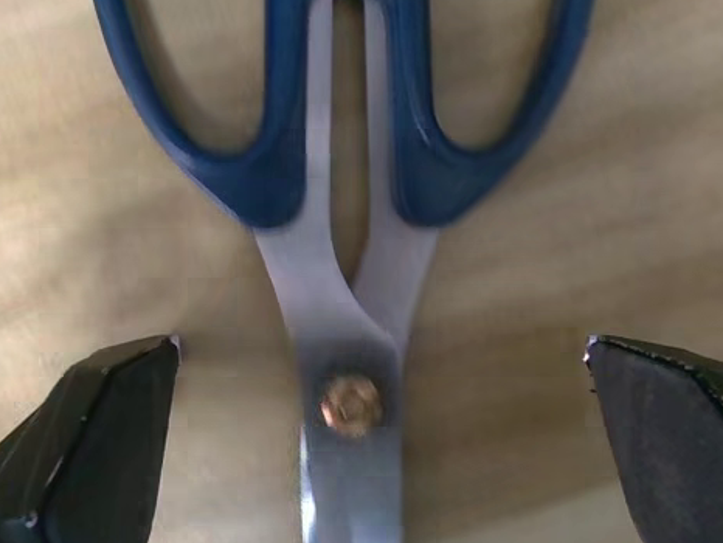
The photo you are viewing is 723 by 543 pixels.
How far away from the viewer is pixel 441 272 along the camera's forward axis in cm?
10.9

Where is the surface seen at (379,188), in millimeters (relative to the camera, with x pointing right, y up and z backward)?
(3, 14, -103)

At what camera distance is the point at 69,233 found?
10.3 cm

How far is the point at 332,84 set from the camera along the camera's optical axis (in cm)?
10.2

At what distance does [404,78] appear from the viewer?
98 mm

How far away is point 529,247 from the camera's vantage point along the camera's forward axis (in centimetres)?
11.1

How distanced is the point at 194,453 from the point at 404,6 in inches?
3.28

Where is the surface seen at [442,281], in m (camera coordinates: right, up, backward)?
(0.014, -0.002, -0.109)

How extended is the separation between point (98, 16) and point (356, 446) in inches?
3.23

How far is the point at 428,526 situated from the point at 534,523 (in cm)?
2.0

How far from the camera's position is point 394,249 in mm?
103

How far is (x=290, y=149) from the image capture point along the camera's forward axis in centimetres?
9.8

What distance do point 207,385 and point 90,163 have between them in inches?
1.69

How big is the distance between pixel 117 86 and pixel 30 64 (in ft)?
0.048

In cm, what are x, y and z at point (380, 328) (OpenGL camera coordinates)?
(0.3, -1.0, -10.3)

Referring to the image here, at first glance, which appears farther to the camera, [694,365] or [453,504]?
[453,504]

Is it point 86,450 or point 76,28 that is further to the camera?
point 76,28

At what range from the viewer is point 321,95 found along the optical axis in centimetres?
9.8

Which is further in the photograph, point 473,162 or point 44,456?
point 473,162

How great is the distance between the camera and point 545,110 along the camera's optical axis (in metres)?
0.101
